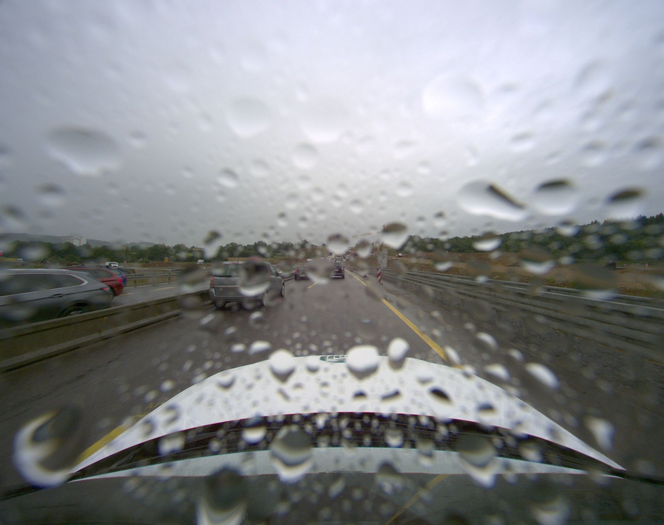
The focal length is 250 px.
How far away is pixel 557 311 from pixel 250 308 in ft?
23.7

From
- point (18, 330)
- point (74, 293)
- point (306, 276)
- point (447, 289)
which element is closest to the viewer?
point (18, 330)

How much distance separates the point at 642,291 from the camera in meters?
9.38

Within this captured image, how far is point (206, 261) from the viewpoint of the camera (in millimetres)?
7531

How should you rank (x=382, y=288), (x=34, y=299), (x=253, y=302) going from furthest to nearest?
(x=382, y=288) → (x=253, y=302) → (x=34, y=299)

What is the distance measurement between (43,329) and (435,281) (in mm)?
11185

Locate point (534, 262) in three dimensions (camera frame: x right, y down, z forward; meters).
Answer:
(30.46, 0.19, 38.19)

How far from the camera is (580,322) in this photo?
3.93m

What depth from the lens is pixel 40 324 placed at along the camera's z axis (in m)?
4.04

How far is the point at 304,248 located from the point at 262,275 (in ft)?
49.0

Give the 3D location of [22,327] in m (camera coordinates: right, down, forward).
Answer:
(-4.79, 1.00, 3.79)

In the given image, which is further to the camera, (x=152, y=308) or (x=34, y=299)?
(x=152, y=308)

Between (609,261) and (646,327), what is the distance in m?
37.9

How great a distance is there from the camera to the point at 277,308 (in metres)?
8.34

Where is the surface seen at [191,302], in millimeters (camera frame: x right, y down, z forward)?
(-4701, 1342, 8064)

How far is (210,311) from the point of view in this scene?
7533 mm

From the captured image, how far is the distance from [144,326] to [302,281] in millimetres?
16308

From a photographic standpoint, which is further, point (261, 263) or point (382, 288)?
point (382, 288)

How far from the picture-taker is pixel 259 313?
7.50 m

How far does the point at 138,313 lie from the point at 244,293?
251 centimetres

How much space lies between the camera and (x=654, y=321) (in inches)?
118

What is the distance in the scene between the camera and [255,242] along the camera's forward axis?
773 centimetres

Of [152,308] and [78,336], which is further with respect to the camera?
[152,308]
